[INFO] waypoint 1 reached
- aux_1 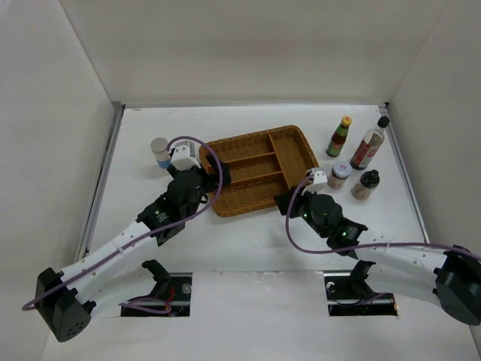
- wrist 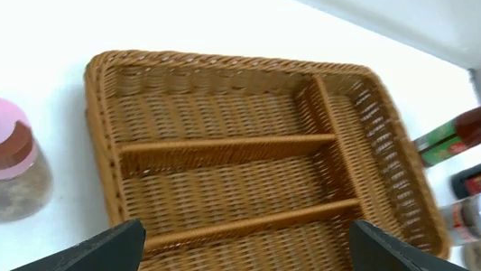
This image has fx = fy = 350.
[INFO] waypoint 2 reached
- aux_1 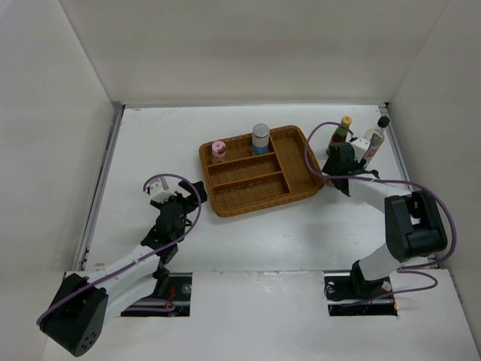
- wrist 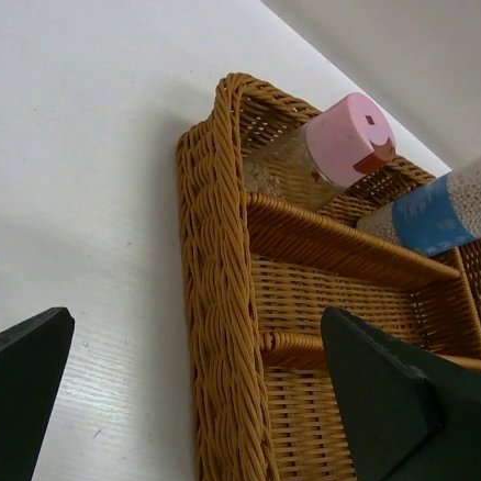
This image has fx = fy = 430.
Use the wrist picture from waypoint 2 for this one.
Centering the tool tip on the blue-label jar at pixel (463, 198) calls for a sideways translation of 19.9 cm right.
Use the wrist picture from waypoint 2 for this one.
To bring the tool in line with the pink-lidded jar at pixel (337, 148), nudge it right.
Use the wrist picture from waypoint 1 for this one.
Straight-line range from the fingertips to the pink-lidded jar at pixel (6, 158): 17.7 cm.
